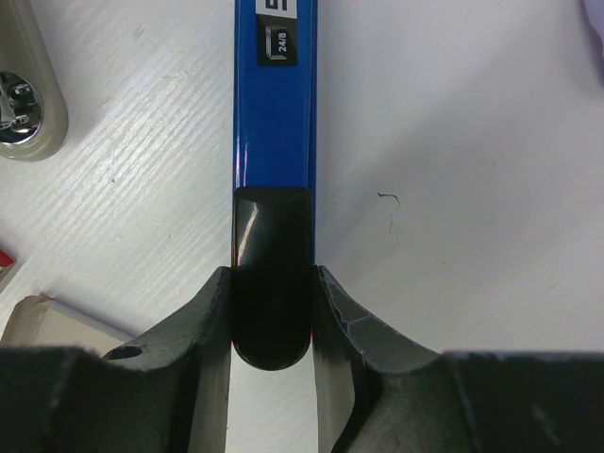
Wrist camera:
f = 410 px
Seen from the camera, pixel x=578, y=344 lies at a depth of 8 inches.
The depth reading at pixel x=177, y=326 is 3 inches.
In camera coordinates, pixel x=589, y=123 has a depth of 7 inches.
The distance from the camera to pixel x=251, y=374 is 8 inches.
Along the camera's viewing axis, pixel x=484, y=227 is 7 inches out.
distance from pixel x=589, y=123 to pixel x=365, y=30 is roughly 4 inches
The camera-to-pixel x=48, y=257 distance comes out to 7 inches.
